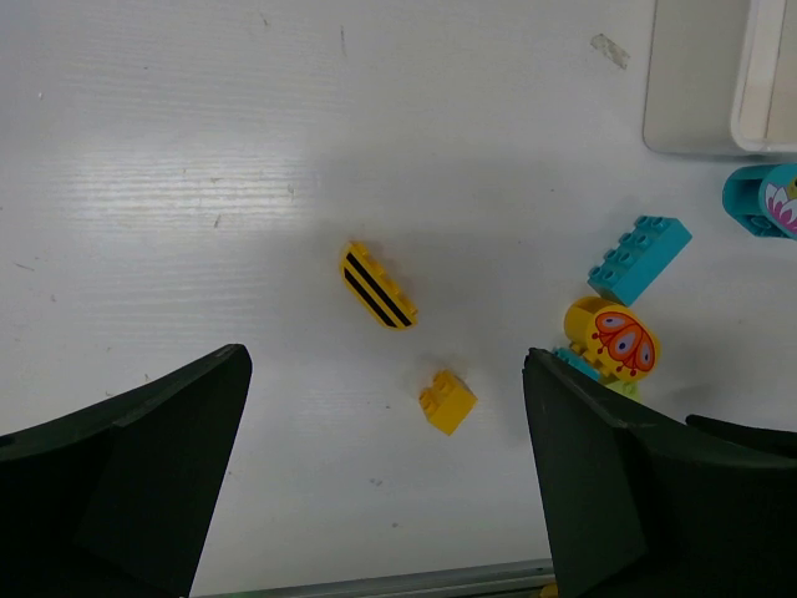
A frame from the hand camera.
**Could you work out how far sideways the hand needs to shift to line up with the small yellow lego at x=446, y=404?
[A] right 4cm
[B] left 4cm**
A

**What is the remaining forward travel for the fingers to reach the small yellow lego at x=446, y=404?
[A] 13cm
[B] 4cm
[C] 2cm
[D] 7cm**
D

